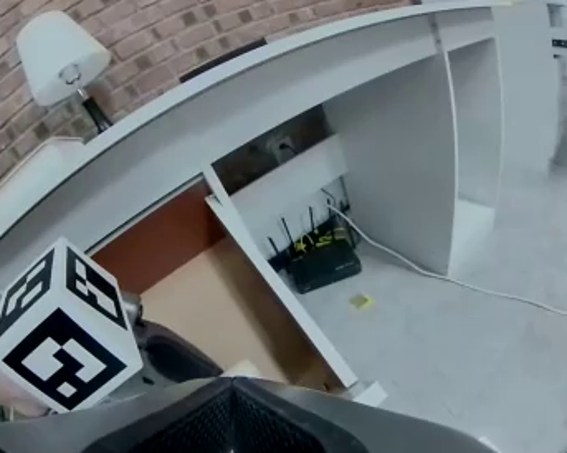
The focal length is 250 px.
Input: Estimate the distance that separates point x=262, y=311 and the drawer seen at x=209, y=298.
A. 8.3 cm
B. 15.5 cm
Output: A. 8.3 cm
Input: Depth-wise, the lamp seen at x=61, y=52 or the router seen at x=318, y=263: which comes first?
A. the router
B. the lamp
Output: B. the lamp
Input: Assess if the drawer seen at x=209, y=298 is at a larger distance from the camera than point x=219, y=27.
A. Yes
B. No
Output: B. No
Input: From the camera's point of view, which is nearer: point x=445, y=379 or point x=43, y=276?
A. point x=43, y=276
B. point x=445, y=379
Output: A. point x=43, y=276
Input: Depth ordering question: point x=63, y=235 in front of point x=152, y=343 relative to the camera?
A. Yes
B. No
Output: B. No
Input: What distance is there between the router seen at x=318, y=263 and the lamp seen at x=61, y=52?
A. 397.4 cm
B. 99.1 cm
C. 198.4 cm
D. 795.9 cm
Output: B. 99.1 cm
